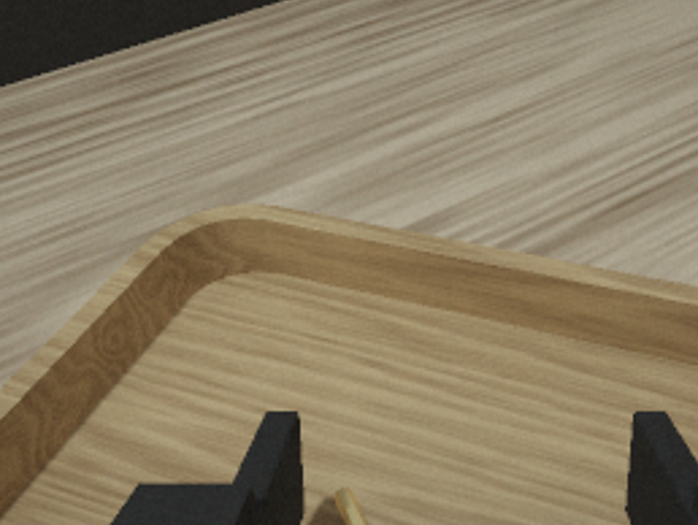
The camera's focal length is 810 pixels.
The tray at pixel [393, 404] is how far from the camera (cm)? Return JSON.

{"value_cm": 19}

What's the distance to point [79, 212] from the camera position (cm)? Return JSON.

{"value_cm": 27}

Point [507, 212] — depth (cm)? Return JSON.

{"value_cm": 24}

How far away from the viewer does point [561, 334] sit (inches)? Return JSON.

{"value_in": 8}

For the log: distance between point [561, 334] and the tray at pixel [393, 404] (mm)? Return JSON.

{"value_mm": 46}

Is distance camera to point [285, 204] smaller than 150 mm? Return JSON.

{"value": false}

